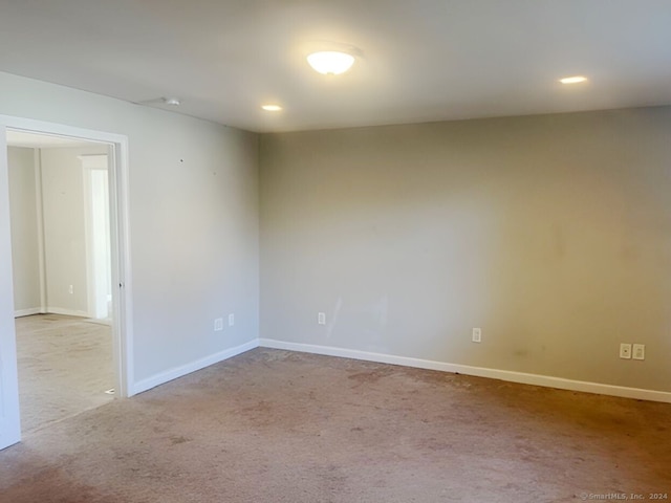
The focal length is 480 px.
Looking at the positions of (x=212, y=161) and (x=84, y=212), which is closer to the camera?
(x=212, y=161)

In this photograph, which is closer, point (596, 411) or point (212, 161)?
point (596, 411)

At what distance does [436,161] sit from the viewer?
15.0ft

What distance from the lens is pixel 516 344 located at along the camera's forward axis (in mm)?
4355

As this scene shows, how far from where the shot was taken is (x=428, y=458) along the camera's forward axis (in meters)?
2.97

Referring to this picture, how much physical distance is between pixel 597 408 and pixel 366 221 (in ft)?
8.43

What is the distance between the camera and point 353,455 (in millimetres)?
3004

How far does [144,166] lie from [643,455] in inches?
162

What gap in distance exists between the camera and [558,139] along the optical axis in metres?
4.11

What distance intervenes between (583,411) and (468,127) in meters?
2.55

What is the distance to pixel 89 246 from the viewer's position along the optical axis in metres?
6.99

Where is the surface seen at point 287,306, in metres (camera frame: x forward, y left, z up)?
(5.38, 0.53, -0.61)

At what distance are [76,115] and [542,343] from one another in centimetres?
416

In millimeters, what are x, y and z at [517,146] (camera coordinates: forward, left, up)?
(4254, -1598, 925)

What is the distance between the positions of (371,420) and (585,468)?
4.53 feet

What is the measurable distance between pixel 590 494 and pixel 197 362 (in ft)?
11.2

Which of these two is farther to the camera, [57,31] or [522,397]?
[522,397]

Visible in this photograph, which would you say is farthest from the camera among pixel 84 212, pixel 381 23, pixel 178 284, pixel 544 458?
pixel 84 212

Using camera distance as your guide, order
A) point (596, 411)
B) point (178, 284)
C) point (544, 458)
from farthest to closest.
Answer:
point (178, 284)
point (596, 411)
point (544, 458)

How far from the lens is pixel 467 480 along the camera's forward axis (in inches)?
107

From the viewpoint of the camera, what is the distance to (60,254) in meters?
7.22

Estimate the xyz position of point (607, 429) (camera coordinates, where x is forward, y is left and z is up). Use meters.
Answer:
(3.36, -1.89, -1.23)

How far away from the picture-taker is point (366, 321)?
5.00 metres
